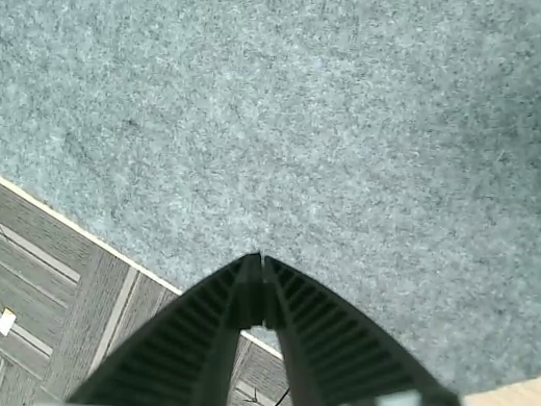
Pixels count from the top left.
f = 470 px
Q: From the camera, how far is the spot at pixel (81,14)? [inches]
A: 10.8 in
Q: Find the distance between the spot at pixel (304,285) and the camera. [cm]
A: 11.3 cm
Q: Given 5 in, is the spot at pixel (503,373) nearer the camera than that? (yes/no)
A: no
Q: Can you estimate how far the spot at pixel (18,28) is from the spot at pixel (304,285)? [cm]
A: 27.3 cm
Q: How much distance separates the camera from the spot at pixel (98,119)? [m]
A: 0.284 m
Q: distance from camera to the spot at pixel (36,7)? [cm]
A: 28.5 cm
